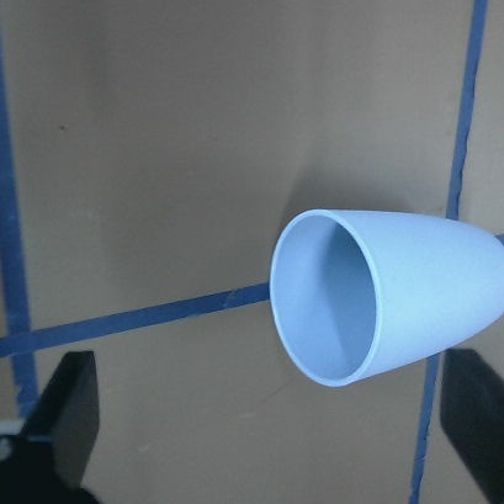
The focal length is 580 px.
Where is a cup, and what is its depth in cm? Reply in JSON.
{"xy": [355, 317], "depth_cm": 28.9}
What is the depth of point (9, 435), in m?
0.105
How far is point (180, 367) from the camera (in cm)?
28.6
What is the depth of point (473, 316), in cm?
27.1
